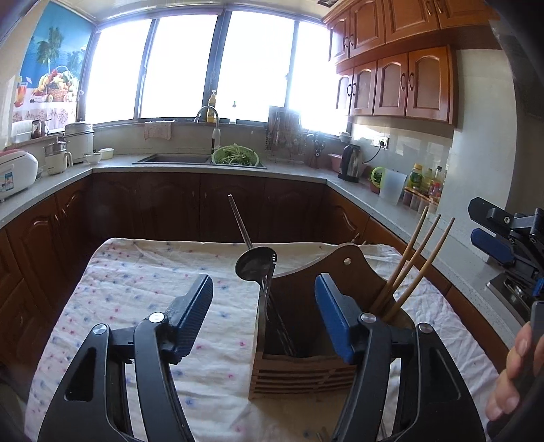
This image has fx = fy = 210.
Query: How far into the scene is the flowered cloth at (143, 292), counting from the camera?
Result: 12.1 inches
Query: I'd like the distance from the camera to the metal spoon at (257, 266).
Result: 6.1 inches
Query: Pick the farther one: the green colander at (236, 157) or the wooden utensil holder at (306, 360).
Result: the green colander
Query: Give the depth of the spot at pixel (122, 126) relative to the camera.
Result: 52.3 inches
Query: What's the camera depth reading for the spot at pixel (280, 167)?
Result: 50.6 inches
